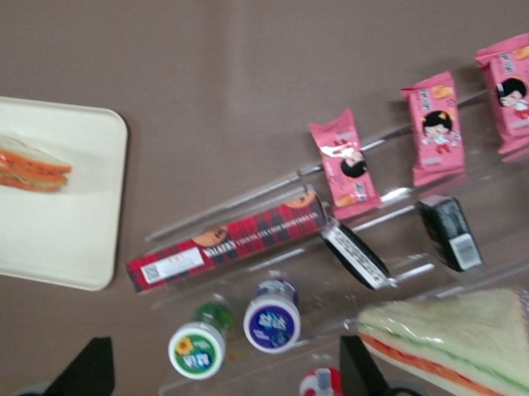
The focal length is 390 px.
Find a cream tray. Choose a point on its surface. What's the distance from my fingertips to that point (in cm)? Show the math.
Where the fingertips would meet: at (230, 339), depth ≈ 15.5 cm
Cream tray: at (40, 226), depth ≈ 58.2 cm
Ahead = object depth − fingertip depth = 58.2 − 15.5 = 42.7 cm
Right of the fingertips ≈ -31.4 cm
Down from the fingertips ≈ -2.4 cm
Distance = √(ahead² + right² + down²) = √(42.7² + (-31.4)² + (-2.4)²) = 53.1 cm
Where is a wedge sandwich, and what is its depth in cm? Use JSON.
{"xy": [461, 343], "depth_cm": 30.2}
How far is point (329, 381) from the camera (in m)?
0.368
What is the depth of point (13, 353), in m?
0.601
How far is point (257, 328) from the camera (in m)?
0.376
